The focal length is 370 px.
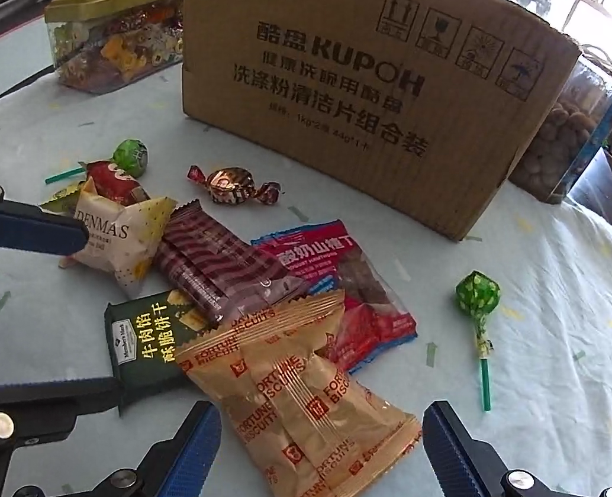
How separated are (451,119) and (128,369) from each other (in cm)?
19.2

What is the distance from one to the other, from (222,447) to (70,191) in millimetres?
165

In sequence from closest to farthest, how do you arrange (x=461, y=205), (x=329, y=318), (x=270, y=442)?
1. (x=270, y=442)
2. (x=329, y=318)
3. (x=461, y=205)

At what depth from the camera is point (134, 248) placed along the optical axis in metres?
0.154

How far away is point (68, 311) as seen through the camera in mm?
153

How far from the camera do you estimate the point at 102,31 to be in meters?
0.255

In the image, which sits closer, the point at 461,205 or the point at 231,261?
the point at 231,261

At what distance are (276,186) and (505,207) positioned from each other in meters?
0.187

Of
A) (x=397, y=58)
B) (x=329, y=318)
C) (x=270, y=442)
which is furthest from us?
(x=397, y=58)

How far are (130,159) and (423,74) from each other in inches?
6.84

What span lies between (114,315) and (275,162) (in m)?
0.149

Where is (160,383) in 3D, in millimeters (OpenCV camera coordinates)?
(-59, 52, 130)

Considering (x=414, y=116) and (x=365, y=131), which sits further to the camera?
(x=365, y=131)

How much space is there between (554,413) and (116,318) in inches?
9.16

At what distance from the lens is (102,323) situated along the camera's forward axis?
0.152 meters

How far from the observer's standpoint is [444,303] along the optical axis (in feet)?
0.630

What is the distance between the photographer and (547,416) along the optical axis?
153 mm

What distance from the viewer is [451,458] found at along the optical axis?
0.263 feet

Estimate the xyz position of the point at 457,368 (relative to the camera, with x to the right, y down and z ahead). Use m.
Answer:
(0.077, 0.059, 0.166)

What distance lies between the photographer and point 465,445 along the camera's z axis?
0.257 feet

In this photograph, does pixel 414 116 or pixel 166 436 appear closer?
pixel 166 436

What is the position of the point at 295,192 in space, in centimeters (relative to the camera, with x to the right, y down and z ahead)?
(-0.7, -3.6, 23.0)

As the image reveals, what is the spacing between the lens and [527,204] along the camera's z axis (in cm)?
27.8
